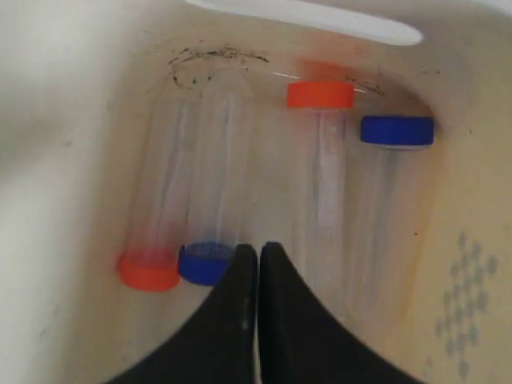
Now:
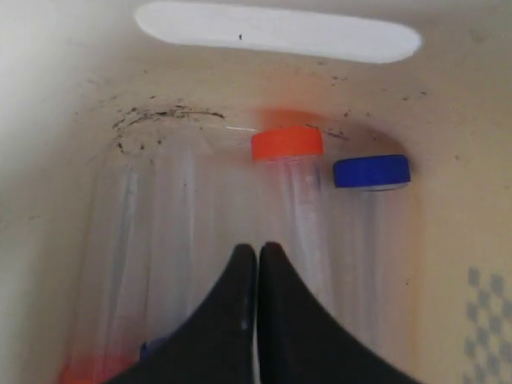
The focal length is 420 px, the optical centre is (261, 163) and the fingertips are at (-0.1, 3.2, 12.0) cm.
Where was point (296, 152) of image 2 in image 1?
[325, 105]
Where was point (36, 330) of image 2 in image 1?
[100, 221]
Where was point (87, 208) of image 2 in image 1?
[145, 129]
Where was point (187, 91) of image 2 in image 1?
[233, 38]
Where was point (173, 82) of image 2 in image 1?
[218, 33]
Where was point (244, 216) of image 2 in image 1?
[274, 154]
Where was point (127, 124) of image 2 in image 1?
[181, 61]
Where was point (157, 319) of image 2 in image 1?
[195, 230]
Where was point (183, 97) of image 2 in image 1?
[230, 42]
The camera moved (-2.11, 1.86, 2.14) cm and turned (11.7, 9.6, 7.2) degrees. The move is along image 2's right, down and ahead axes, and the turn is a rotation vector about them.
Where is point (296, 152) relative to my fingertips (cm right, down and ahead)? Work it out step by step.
Same point in image 1: (325, 105)
Lens distortion: small
Without the rotation = (325, 105) rotated by (-11.7, -9.6, -7.2) degrees = (252, 188)
Disparity in x = 252 - 296 = -44 px
Pixels from centre = 252 - 261 = -9 px
Depth = (focal length · move right - pixels from centre · move ahead) / disparity = (420 · (-2.11) - (-9) · 2.14) / (-44) = (-886.2 - (-19.26)) / (-44) = -866.94 / (-44) = 19.7 cm
Right of the camera = (x - centre x) · depth / focal length = (296 - 261) · 19.7 / 420 = 1.6 cm
Down from the camera = (y - centre y) · depth / focal length = (152 - 163) · 19.7 / 420 = -0.5 cm
Offset = (right, down, depth) - fingertips = (1.6, -0.5, 19.7) - (-0.1, 3.2, 12.0) = (1.7, -3.7, 7.7) cm
If I closed now, would that point be between the fingertips? no
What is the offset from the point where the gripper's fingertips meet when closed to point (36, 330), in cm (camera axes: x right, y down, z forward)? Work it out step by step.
Same point in image 1: (100, 221)
Lens distortion: small
Without the rotation = (100, 221) rotated by (-11.7, -9.6, -7.2) degrees = (16, 350)
Disparity in x = 16 - 36 = -20 px
Pixels from centre = 16 - 261 = -245 px
Depth = (focal length · move right - pixels from centre · move ahead) / disparity = (420 · (-2.11) - (-245) · 2.14) / (-20) = (-886.2 - (-524.3)) / (-20) = -361.9 / (-20) = 18.1 cm
Right of the camera = (x - centre x) · depth / focal length = (36 - 261) · 18.1 / 420 = -9.7 cm
Down from the camera = (y - centre y) · depth / focal length = (330 - 163) · 18.1 / 420 = 7.2 cm
Offset = (right, down, depth) - fingertips = (-9.7, 7.2, 18.1) - (-0.1, 3.2, 12.0) = (-9.6, 4.0, 6.1) cm
If I closed now, would that point be between the fingertips? no
